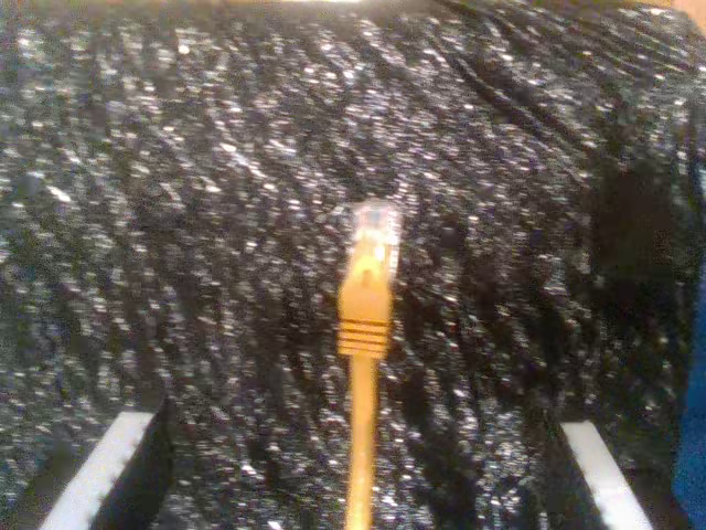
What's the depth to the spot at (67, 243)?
Close to 6.6 inches.
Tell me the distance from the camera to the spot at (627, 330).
7.1 inches, roughly.
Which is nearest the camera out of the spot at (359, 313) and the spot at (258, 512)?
Pretty sure it's the spot at (359, 313).
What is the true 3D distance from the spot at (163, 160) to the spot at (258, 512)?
About 3.8 inches apart.
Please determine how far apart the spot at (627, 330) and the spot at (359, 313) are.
That's roughly 2.9 inches.
